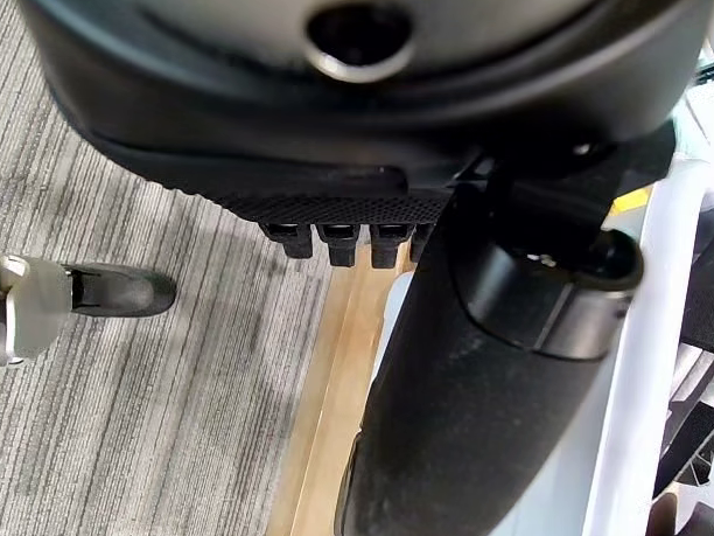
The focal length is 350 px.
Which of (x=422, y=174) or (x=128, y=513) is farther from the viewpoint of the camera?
(x=128, y=513)

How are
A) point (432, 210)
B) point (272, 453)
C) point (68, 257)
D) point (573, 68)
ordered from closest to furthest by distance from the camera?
point (573, 68) → point (432, 210) → point (68, 257) → point (272, 453)

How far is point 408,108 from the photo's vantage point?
0.049 meters

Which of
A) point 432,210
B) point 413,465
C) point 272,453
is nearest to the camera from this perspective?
point 413,465

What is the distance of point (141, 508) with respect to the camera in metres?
0.493

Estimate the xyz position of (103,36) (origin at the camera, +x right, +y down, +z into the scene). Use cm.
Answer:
(-3.0, -2.8, 4.5)

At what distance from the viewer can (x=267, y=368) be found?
0.557 metres

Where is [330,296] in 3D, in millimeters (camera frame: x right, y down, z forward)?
(-42, 47, 583)

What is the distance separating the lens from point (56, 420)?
0.461 meters

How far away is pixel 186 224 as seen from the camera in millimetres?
515

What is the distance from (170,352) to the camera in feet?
1.668

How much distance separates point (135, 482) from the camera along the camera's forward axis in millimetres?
491

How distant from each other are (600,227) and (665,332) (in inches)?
7.29

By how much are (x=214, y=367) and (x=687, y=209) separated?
0.552 m

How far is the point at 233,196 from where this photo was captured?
77 millimetres

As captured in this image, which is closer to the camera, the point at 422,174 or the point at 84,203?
the point at 422,174

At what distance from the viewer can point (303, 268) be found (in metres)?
0.585

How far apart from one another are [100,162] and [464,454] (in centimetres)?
57.0

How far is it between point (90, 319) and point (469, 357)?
555 millimetres

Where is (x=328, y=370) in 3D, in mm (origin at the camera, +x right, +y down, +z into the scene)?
(-42, 156, 529)

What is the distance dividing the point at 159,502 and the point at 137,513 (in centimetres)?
2.9

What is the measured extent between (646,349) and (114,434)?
1.970 ft

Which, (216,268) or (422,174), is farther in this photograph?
(216,268)
